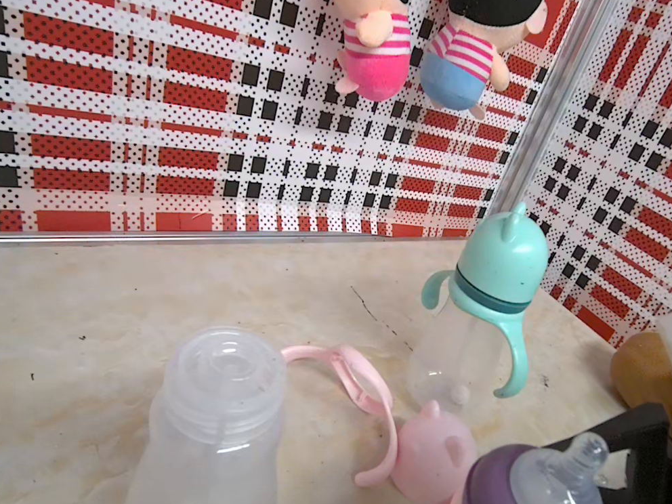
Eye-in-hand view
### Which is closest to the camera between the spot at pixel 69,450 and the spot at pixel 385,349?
the spot at pixel 69,450

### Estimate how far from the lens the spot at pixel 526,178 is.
84.1cm

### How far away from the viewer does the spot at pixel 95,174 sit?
54.3cm

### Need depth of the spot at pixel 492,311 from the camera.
35.9cm

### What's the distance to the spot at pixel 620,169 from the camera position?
70.5cm

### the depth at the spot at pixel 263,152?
62.1cm

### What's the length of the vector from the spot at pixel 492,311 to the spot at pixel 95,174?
44.5cm

